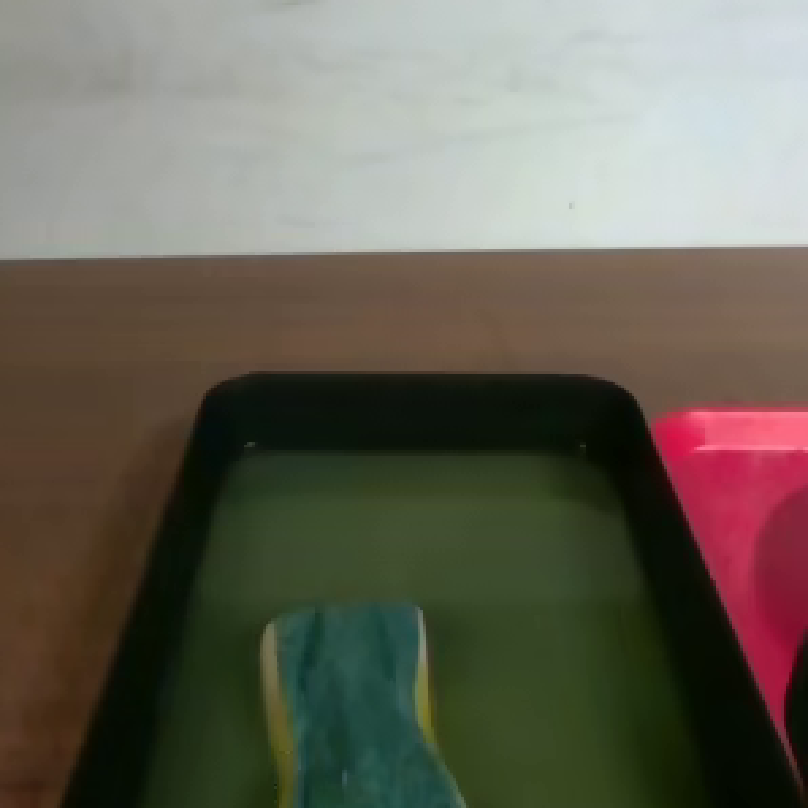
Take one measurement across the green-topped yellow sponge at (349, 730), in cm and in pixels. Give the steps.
Actual size ≈ 4.8 cm
Edges: (269, 737), (429, 725)
Size in the image = √((429 - 269)² + (737 - 725)²) = 160 px
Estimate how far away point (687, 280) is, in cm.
58.4
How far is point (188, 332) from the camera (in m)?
0.53
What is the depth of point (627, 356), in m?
0.49
